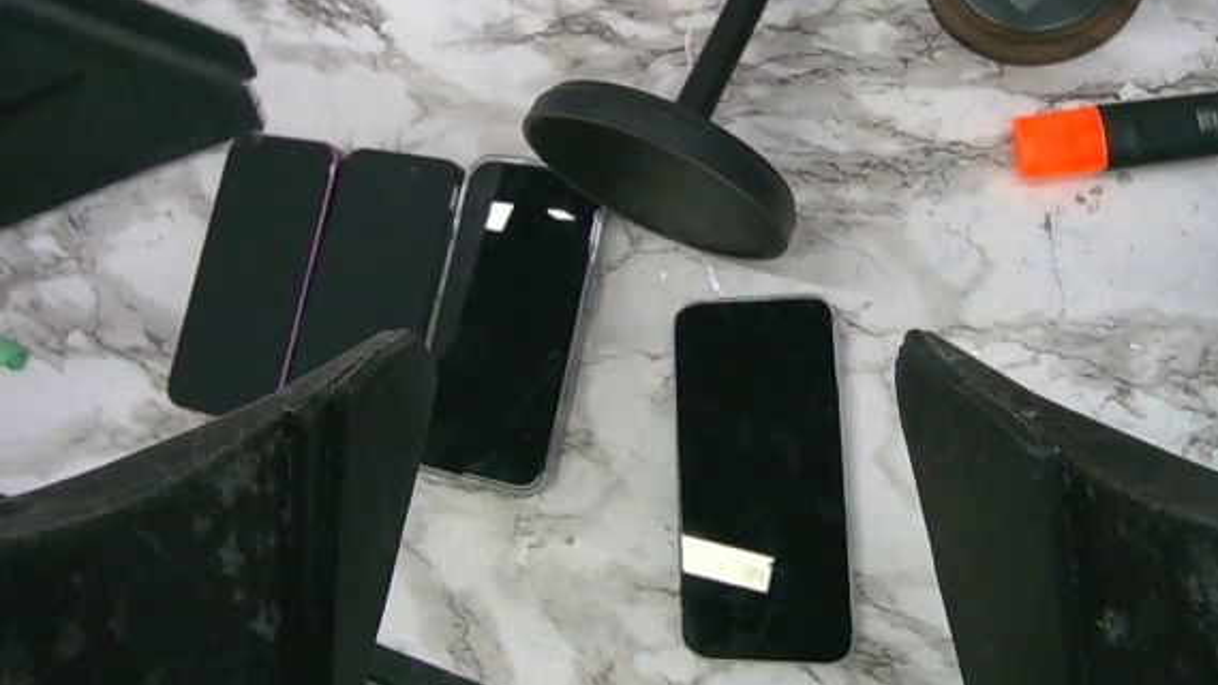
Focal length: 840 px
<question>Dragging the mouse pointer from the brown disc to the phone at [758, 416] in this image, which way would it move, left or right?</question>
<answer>Left.</answer>
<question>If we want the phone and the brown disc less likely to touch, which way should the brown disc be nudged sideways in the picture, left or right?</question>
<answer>Right.</answer>
